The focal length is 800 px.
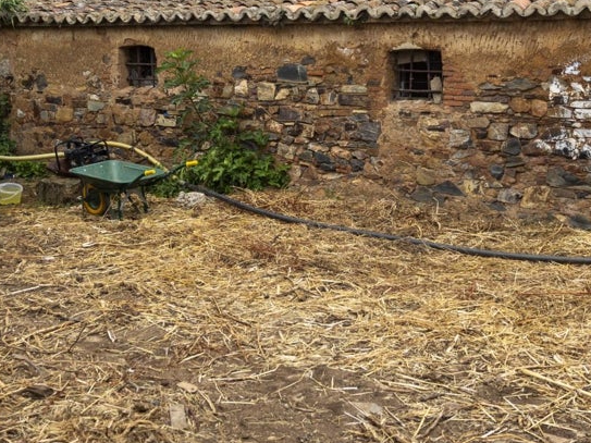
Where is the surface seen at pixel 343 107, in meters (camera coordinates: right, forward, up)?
(0.56, 9.31, 1.35)

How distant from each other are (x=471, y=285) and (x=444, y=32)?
3124 mm

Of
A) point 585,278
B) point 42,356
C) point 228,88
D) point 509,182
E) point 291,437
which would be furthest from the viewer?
point 228,88

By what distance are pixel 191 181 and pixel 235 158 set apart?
625 millimetres

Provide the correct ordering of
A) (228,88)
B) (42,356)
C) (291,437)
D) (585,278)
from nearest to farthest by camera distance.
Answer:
(291,437)
(42,356)
(585,278)
(228,88)

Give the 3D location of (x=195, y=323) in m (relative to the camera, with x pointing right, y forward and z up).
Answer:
(-0.72, 5.82, -0.73)

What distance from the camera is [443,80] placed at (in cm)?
864

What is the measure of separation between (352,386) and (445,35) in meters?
4.87

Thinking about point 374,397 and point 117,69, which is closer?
point 374,397

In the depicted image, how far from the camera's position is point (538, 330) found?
5.71 meters

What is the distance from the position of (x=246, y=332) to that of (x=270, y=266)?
1.61 metres

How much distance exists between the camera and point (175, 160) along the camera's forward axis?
1035 cm

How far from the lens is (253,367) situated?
16.7 ft

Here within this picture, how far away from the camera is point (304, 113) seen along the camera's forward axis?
9.62 metres

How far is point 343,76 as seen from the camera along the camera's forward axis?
30.3ft

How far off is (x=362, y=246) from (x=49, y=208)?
13.1 feet

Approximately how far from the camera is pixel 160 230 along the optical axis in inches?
329

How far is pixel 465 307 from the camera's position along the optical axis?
6211 mm

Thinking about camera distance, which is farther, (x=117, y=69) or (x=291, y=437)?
(x=117, y=69)

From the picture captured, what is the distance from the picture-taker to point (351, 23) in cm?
896

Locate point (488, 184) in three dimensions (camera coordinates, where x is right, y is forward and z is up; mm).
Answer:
(2030, 8551, 405)

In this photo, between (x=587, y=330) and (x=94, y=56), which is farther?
(x=94, y=56)

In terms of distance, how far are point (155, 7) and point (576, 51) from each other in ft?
18.3
